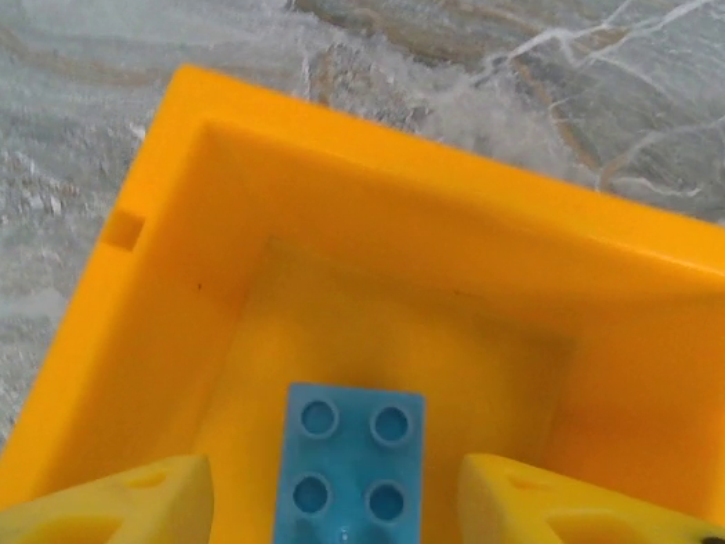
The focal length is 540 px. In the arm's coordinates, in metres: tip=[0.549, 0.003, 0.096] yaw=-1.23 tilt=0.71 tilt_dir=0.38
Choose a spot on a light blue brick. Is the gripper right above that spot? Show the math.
Light blue brick: at (348, 503)
Going straight down, the gripper lands at: (337, 478)
Offset right in the image ~ 0.002 m
Offset up in the image ~ -0.004 m
Image right, in the arm's axes = (cos(yaw), sin(yaw)) = (cos(-1.23), sin(-1.23)) = (0.334, -0.942)
Image up, in the arm's axes = (-sin(yaw), cos(yaw)) = (0.942, 0.334)
Move = offset right * image right + offset up * image up = 0.002 * (0.334, -0.942) + (-0.004) * (0.942, 0.334) = (-0.003, -0.003) m
Target = tip + move = (0.549, 0.003) + (-0.003, -0.003) = (0.546, 0.000) m
Distance to move = sqrt((-0.003)**2 + (-0.003)**2) = 0.004 m
Lined up (within 0.02 m)? 0.004 < 0.02, so yes
